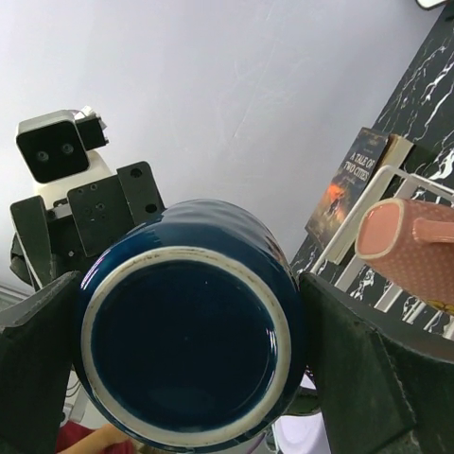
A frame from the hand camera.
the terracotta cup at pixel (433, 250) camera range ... 25.2 centimeters
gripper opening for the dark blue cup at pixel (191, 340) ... 7.9 centimeters
